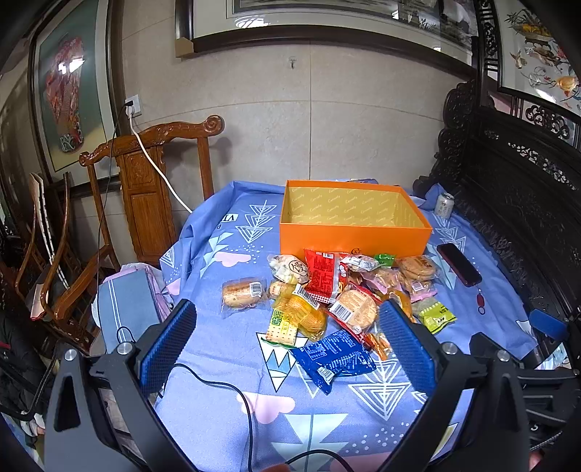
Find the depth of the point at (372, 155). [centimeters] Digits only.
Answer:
71.1
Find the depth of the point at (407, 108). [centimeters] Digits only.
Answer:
59.1
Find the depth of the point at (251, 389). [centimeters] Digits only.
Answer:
28.7
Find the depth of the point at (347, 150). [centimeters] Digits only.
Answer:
71.0
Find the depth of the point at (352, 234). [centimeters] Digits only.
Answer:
43.7
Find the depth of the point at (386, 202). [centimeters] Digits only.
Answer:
61.8
